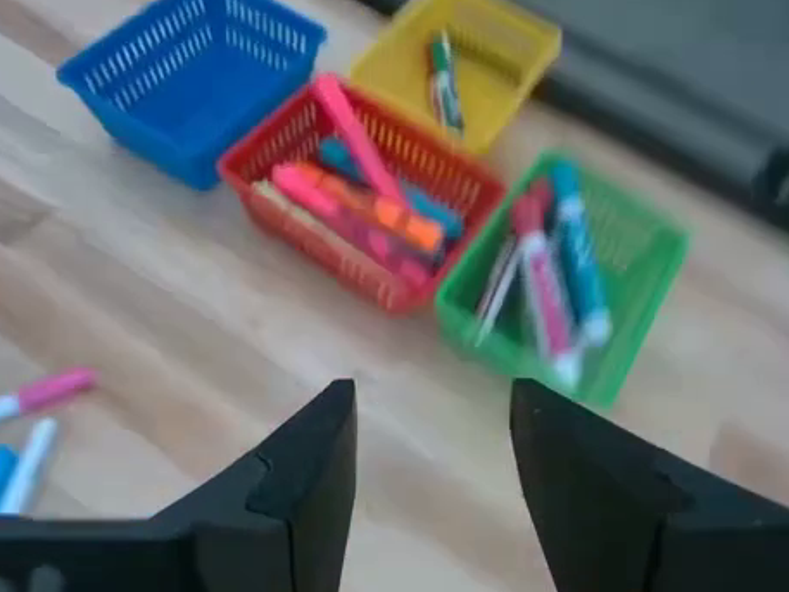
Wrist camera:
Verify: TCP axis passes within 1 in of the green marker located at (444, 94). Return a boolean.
False

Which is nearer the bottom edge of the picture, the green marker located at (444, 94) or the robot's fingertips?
The robot's fingertips

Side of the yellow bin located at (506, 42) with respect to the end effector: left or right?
Right

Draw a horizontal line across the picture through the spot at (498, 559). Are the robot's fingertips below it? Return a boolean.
False

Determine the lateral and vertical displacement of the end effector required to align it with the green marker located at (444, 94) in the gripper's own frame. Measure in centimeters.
Right by 4.0 cm, up by 5.4 cm

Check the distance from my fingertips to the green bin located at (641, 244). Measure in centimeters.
33.0 cm

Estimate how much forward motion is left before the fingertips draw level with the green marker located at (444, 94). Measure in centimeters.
37.8 cm

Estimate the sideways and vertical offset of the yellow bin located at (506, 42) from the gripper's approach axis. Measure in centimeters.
Right by 9.3 cm, up by 9.4 cm

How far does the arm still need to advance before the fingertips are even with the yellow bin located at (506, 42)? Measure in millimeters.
411 mm

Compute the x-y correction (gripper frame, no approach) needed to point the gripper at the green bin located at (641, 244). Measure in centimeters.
Right by 17.0 cm, down by 4.3 cm

